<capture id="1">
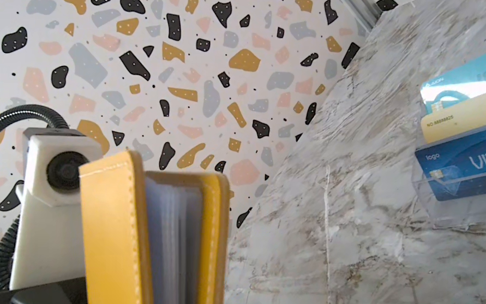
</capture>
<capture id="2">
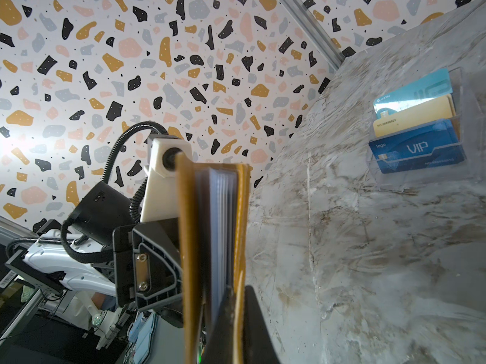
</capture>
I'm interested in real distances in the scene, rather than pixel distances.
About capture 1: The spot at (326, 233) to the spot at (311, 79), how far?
40.6 cm.
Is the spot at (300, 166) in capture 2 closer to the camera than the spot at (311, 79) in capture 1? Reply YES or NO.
YES.
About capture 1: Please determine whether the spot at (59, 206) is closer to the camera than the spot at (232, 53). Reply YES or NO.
YES.
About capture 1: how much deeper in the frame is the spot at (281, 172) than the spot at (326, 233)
22.3 cm.
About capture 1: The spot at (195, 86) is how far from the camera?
72.7 cm.
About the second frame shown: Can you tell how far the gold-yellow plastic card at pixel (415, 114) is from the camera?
27.1 cm.
